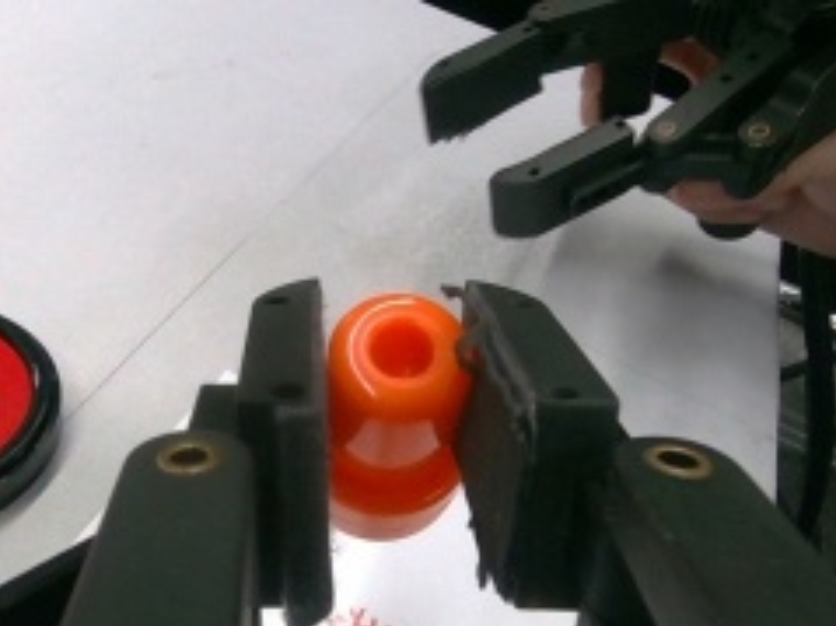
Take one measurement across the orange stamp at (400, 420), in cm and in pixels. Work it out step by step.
Actual span: about 3.4 cm
Opposite edges: (400, 295), (400, 536)
Span in pixels = 536 - 295 = 241 px
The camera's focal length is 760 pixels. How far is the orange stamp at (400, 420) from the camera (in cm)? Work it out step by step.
Depth = focal length * actual span / span in pixels = 760 * 3.4 / 241 = 10.7 cm
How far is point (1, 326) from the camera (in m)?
0.202
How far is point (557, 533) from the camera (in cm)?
8.5
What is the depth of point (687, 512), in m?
0.068
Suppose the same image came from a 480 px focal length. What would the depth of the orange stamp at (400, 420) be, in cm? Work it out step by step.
Depth = focal length * actual span / span in pixels = 480 * 3.4 / 241 = 6.8 cm
